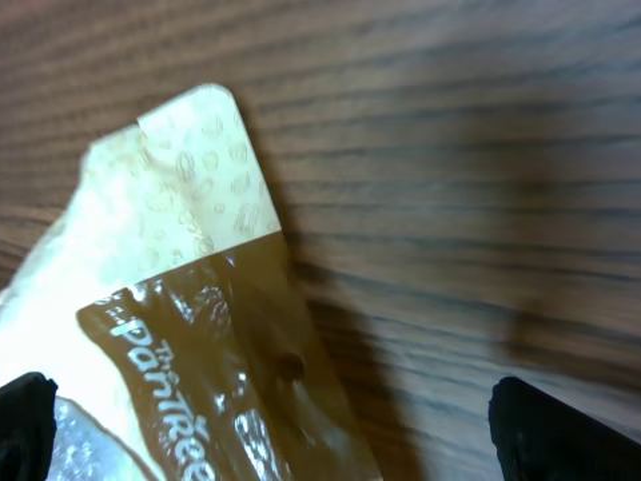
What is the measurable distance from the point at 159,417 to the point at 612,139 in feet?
0.442

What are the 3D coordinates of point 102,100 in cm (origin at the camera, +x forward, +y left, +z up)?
(13.8, 7.3, 4.7)

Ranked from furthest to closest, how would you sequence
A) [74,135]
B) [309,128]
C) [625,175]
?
[74,135] → [309,128] → [625,175]

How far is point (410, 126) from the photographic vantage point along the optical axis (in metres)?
0.107

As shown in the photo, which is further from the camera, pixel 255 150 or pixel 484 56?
pixel 255 150

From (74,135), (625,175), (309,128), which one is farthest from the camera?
(74,135)

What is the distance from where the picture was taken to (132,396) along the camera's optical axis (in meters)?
0.127

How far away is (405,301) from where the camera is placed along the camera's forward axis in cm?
11.7

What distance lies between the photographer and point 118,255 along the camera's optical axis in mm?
128

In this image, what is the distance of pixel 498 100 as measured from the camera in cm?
10.0

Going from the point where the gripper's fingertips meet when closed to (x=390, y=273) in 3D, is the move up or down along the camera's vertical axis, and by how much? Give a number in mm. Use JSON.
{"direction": "up", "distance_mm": 26}

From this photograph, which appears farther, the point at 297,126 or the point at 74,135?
the point at 74,135

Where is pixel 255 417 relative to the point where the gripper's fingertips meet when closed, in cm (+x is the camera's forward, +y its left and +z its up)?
(2.8, 1.0, -1.6)

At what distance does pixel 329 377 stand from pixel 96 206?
0.294 ft

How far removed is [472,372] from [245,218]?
7.3 centimetres

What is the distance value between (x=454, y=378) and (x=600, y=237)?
4.9 cm

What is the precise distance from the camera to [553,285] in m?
0.104

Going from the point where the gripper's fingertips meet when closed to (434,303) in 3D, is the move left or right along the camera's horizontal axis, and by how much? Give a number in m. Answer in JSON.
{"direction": "right", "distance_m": 0.038}

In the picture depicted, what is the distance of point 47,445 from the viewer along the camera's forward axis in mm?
88

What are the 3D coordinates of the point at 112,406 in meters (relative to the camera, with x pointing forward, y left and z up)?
(0.130, 0.065, -0.052)

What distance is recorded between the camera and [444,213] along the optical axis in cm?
10.9

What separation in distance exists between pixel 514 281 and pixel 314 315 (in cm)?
5.4

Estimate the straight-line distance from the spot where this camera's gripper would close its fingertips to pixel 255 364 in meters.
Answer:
0.030

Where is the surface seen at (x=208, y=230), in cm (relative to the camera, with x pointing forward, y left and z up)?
(12.4, 3.3, 0.3)

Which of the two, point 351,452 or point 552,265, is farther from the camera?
point 351,452

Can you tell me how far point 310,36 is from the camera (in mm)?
110

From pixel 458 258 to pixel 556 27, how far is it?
0.176ft
